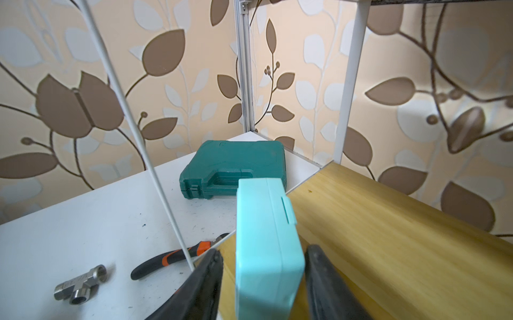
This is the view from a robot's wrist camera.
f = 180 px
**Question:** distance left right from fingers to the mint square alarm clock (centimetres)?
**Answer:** 0.2 to the right

